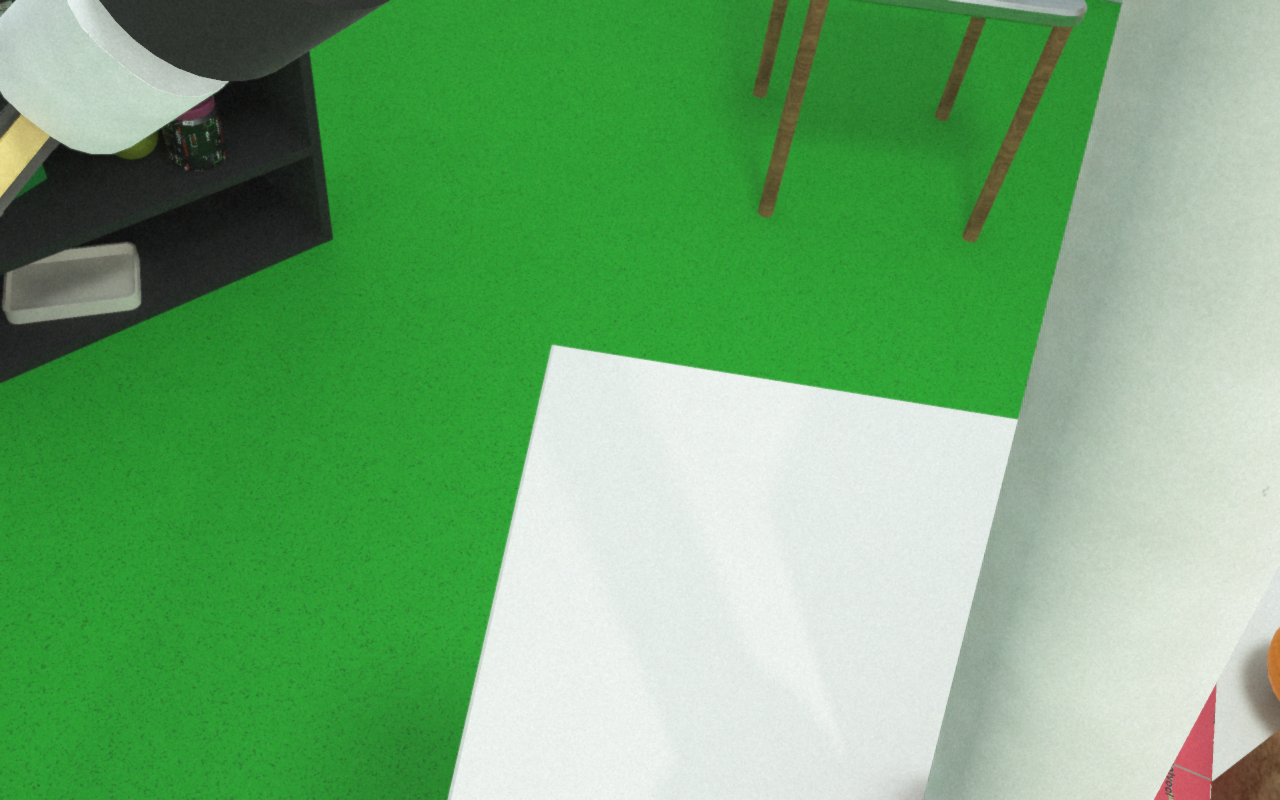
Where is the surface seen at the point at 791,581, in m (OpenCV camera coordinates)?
(0.092, 0.110, 0.663)

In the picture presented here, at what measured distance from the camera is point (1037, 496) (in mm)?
191

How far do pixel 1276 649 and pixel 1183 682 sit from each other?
1.678 ft

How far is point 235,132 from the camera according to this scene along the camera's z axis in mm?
1660

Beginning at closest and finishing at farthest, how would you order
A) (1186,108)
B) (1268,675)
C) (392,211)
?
1. (1186,108)
2. (1268,675)
3. (392,211)

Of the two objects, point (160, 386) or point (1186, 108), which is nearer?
point (1186, 108)

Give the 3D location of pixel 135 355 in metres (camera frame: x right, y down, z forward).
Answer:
(-0.738, -0.065, 1.605)

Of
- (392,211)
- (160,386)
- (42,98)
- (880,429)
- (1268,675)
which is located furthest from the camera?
(392,211)

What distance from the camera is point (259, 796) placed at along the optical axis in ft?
3.986

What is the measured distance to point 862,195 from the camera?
6.750ft

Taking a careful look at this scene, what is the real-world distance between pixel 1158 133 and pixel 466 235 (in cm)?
177.2

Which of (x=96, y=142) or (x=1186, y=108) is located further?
(x=96, y=142)

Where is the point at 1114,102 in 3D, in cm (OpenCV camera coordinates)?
(6.4, -4.0, 14.9)

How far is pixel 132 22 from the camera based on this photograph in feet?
0.916

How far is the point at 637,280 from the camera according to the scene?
1.834 meters

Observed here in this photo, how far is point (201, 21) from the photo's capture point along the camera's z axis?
0.270 meters

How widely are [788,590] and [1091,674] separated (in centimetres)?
46.1

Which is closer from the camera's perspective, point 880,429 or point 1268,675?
point 1268,675

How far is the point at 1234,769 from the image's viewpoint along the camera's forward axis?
0.453 m

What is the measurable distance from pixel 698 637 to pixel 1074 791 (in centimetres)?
41.2

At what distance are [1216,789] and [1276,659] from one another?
0.201m

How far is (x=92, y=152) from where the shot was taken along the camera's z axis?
0.336 m
